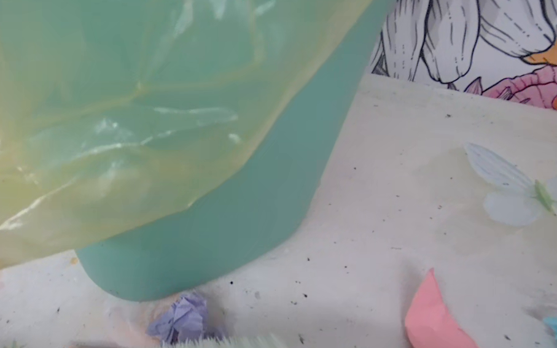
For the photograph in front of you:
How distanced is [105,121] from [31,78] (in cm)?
1.8

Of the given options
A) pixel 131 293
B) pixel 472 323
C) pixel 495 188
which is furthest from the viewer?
pixel 495 188

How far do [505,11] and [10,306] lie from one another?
477 millimetres

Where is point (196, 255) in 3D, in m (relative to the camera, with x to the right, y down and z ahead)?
(-0.052, 0.048, 0.249)

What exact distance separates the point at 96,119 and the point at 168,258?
161mm

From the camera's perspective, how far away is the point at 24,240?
0.092 m

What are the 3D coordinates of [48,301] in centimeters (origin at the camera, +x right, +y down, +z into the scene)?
(-16.2, 8.4, 25.7)

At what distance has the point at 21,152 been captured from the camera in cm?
9.3

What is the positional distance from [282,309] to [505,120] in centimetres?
29.1

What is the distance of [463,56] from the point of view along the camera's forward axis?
480 millimetres

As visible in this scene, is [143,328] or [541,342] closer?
[143,328]

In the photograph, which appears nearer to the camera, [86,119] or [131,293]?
[86,119]

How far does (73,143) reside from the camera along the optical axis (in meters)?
0.092

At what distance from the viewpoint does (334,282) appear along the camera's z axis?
0.308m

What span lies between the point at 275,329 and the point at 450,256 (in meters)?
0.143

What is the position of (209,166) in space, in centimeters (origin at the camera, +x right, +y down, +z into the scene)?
(-1.8, -0.1, 10.5)

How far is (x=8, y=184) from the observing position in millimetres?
91

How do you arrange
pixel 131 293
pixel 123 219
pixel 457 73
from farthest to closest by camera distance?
1. pixel 457 73
2. pixel 131 293
3. pixel 123 219

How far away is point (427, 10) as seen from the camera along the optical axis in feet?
1.498

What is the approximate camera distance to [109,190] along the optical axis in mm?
100

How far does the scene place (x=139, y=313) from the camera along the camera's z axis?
0.264 meters

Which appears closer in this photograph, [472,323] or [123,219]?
[123,219]
